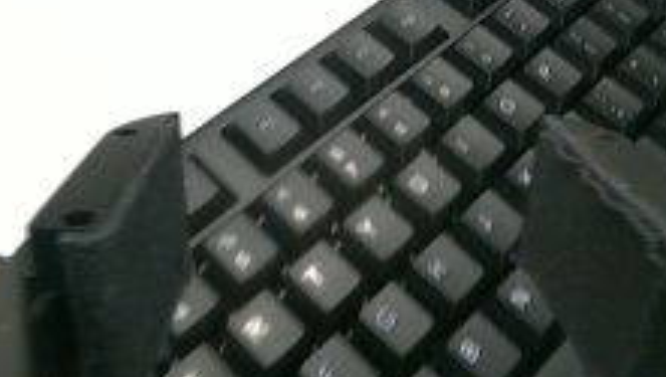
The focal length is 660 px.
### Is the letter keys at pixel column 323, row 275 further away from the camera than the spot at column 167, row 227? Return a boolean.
true

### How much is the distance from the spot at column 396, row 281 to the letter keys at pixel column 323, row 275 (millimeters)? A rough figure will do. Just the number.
18

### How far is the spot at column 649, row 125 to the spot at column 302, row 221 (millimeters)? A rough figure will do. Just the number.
108

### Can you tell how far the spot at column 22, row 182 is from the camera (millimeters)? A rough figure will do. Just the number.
183

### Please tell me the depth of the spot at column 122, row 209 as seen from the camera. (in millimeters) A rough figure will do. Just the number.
84

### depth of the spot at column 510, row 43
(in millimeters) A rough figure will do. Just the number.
201

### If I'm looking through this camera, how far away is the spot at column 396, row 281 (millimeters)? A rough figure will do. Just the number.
158

